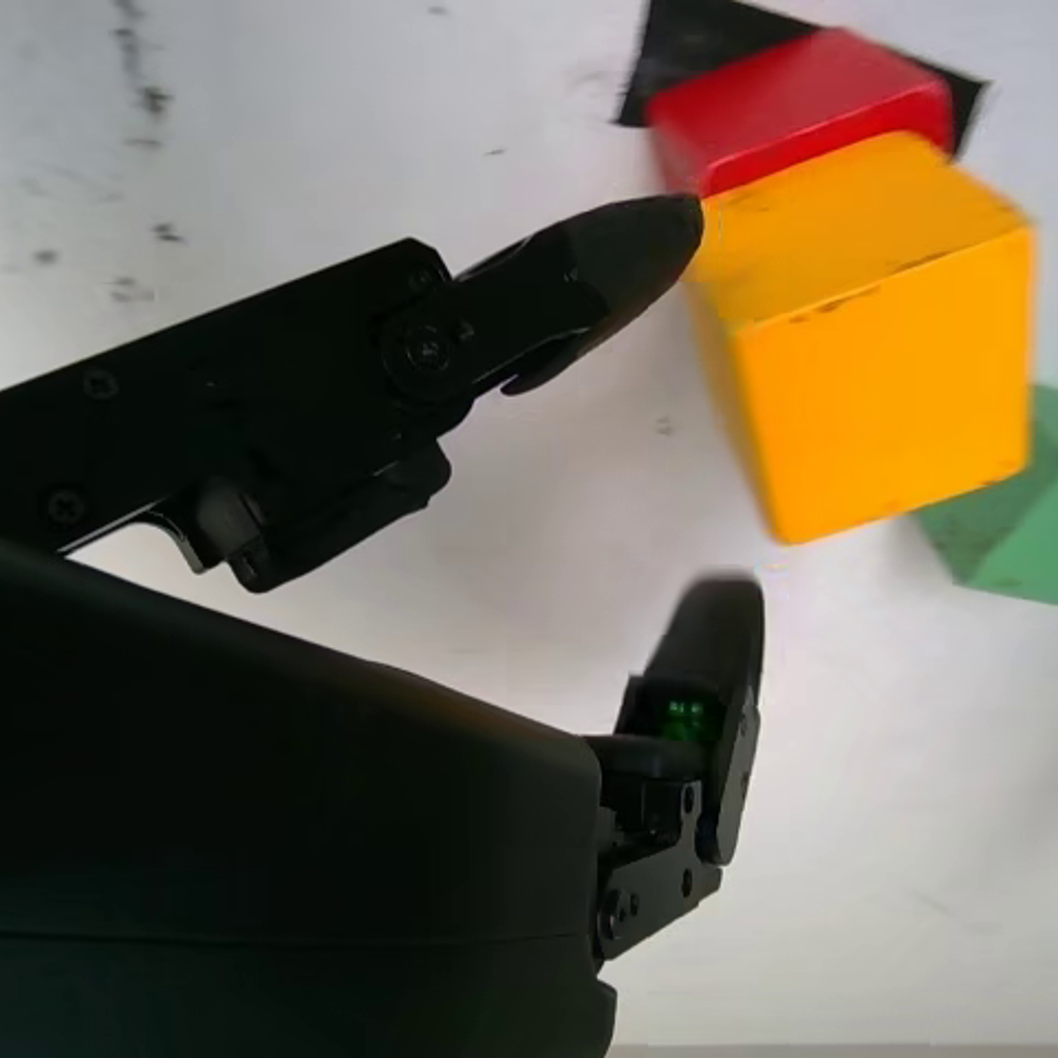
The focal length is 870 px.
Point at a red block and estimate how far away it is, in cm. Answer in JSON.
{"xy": [832, 89], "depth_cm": 16.5}
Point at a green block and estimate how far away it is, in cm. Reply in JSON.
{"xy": [1052, 534], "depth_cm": 23.7}
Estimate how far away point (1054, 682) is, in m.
0.370
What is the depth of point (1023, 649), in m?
0.352
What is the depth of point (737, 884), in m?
0.470
